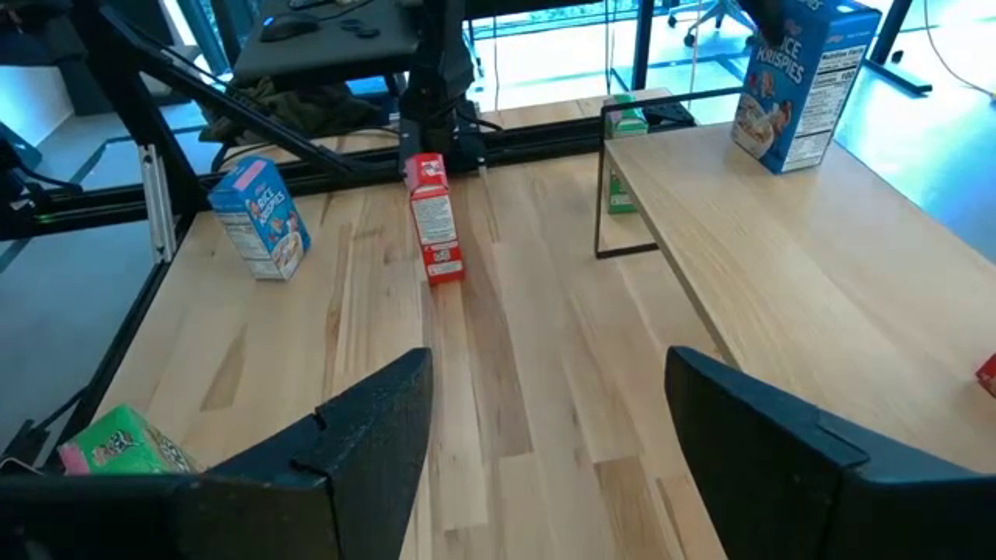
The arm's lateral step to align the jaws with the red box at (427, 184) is 9 centimetres left.
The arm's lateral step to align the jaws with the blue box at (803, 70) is 21 centimetres right.
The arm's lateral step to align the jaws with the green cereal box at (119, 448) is 25 centimetres left.
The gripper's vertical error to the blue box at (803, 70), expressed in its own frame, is 7 centimetres up.
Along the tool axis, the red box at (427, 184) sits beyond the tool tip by 40 centimetres.
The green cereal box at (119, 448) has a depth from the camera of 31 centimetres.
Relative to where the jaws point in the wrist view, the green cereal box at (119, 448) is 15 centimetres down.
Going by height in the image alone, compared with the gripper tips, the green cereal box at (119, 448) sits lower.
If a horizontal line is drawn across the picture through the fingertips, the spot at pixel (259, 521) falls below it.
